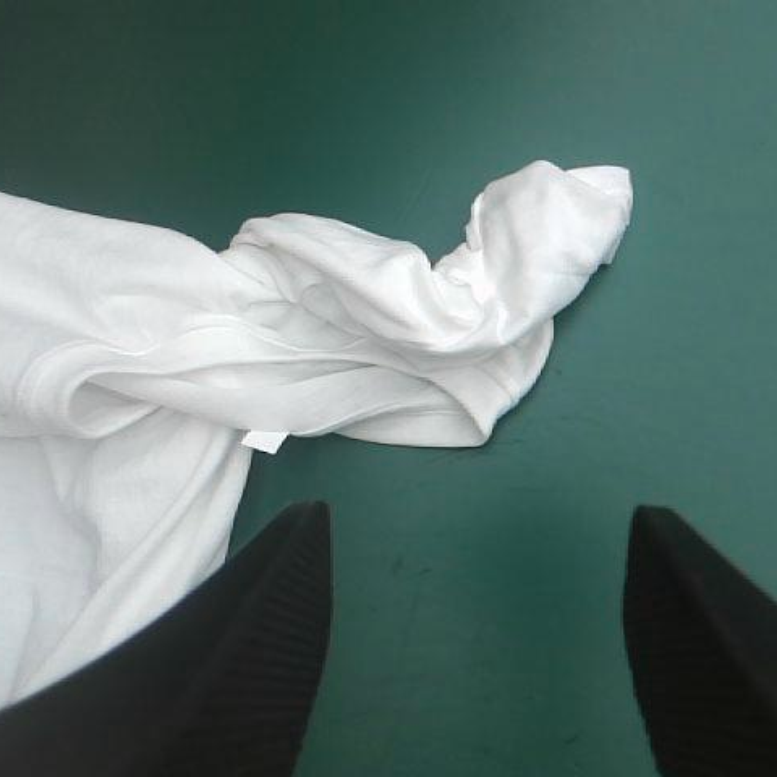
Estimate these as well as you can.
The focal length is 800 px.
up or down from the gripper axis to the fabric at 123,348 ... down
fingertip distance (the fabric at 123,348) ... 12.1 in
